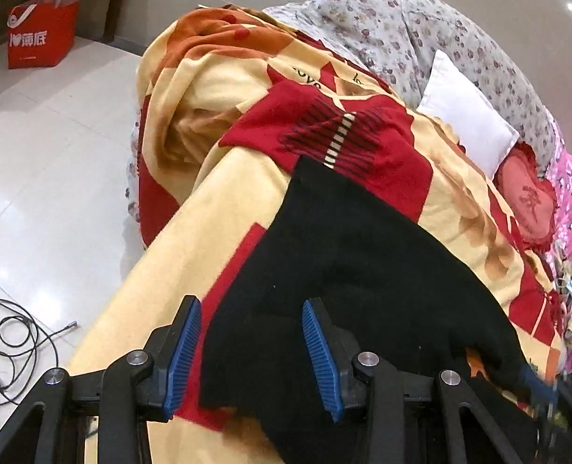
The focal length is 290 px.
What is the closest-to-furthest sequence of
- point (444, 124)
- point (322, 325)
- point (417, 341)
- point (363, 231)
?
point (322, 325)
point (417, 341)
point (363, 231)
point (444, 124)

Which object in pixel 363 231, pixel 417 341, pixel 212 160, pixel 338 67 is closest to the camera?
pixel 417 341

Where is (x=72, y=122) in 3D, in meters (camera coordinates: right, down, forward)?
(-0.740, -0.401, 0.758)

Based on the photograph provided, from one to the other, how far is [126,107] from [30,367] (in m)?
0.93

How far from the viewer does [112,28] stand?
1046 mm

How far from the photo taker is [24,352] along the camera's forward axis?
399 millimetres

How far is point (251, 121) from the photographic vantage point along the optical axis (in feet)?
0.92

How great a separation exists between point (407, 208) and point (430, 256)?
74mm

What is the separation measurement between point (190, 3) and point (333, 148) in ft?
4.05

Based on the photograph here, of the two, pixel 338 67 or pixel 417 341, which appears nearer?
pixel 417 341

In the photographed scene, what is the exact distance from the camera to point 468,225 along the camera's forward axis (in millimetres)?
326

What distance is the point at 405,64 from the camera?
70.9 cm

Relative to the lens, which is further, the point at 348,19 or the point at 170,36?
the point at 348,19

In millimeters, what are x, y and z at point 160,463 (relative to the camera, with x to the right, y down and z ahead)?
(-66, 132, 112)

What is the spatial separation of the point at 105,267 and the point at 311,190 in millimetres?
591

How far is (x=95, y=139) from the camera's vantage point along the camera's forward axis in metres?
0.77

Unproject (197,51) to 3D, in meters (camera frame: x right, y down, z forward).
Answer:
(-0.113, -0.247, 0.323)

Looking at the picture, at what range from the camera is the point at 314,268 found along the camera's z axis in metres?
0.22

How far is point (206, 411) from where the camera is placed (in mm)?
143

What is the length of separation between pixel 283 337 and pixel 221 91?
0.31 m

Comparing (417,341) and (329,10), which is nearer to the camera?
(417,341)

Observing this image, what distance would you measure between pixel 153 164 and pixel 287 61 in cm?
27.0

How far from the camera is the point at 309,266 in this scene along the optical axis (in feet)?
0.71
